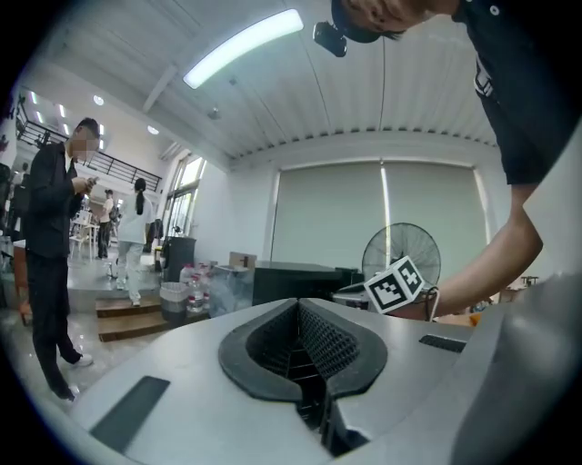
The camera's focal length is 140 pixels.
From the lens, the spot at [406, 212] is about 160.6 centimetres away.
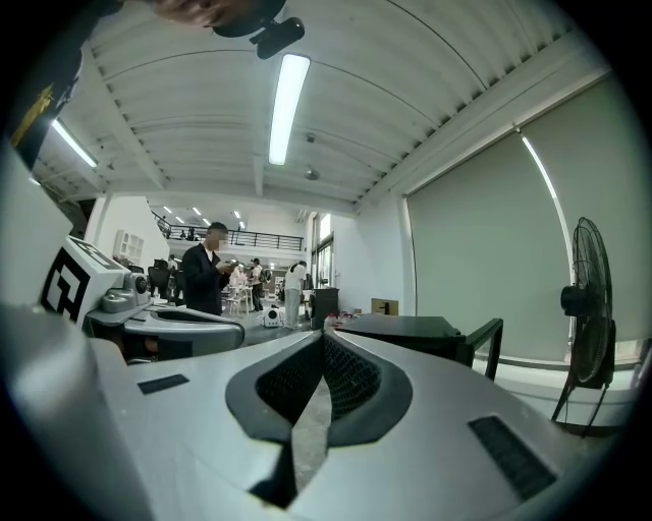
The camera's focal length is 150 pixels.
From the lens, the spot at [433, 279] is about 172.9 centimetres away.
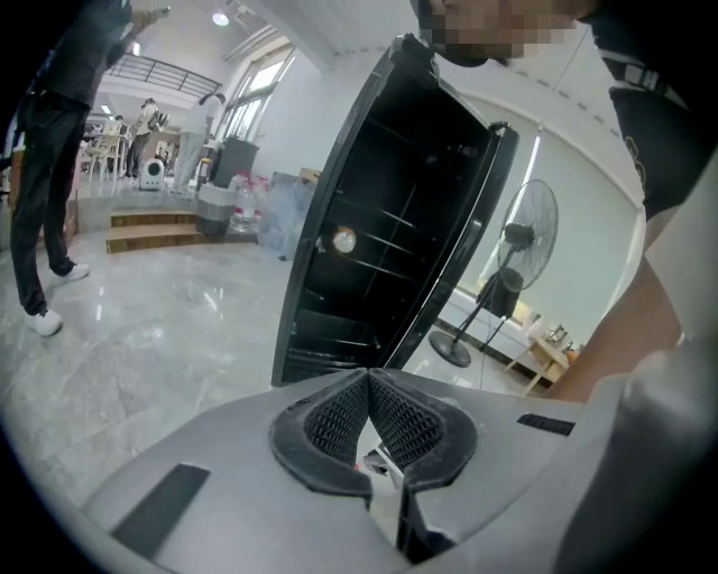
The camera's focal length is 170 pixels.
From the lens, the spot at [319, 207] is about 31.3 centimetres away.
